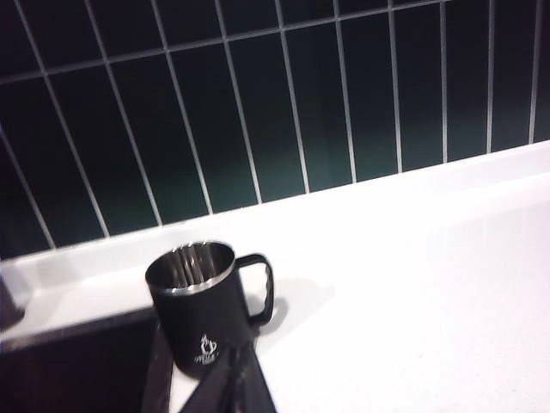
Could you estimate how much farther the spot at (9, 295) is from the camera than the spot at (64, 370)? Roughly is fine.
0.10m
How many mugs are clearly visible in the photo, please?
One
How far do you reckon the mug seen at (200, 297) is from the spot at (64, 370)? Roughly is fine.
0.21m
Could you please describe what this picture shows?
A black mug with a silver rim and a small white logo stands on a white countertop in front of a dark tiled wall.
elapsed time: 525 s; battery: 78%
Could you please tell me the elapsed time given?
525 s
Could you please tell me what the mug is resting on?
The white countertop
